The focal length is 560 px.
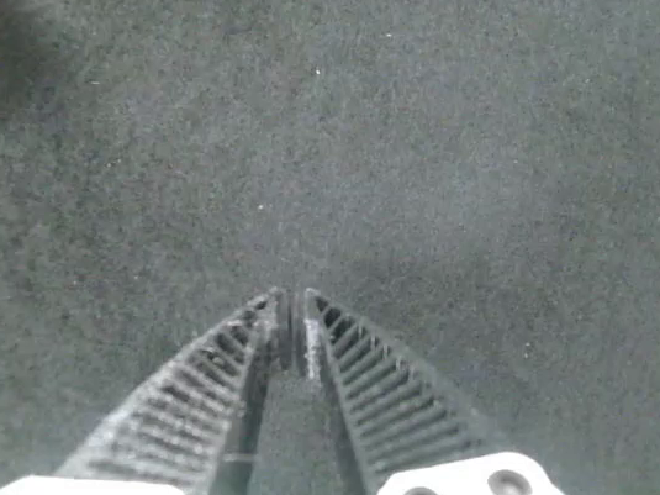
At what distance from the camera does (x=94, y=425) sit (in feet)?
0.491

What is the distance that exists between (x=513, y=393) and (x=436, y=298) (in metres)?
0.038

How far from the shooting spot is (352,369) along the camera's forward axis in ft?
0.349

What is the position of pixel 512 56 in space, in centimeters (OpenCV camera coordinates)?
(5.6, -5.9, 17.2)

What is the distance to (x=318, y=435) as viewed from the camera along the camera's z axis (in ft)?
0.519

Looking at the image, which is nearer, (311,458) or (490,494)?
(490,494)

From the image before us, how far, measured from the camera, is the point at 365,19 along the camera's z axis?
0.537 ft

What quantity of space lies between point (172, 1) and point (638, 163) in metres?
0.151

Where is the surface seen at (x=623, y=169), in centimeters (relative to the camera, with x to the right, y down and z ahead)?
(9.4, -2.5, 17.9)

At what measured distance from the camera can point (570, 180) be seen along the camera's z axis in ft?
0.577

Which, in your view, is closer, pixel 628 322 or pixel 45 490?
pixel 45 490

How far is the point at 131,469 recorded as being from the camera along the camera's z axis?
8.7 centimetres

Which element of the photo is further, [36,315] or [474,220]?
[474,220]

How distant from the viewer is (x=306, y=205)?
6.30 inches

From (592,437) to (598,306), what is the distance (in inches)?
1.60

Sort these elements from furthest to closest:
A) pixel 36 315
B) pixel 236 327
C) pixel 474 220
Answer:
pixel 474 220 > pixel 36 315 > pixel 236 327

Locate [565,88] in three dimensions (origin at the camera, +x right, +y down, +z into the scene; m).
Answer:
(0.074, -0.050, 0.176)

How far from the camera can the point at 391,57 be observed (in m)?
0.165

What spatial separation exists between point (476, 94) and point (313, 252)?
7.0cm

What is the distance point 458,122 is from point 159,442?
123mm

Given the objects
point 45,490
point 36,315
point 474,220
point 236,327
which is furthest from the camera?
point 474,220

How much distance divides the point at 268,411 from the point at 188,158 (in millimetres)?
73

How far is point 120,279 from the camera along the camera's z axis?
15.1cm
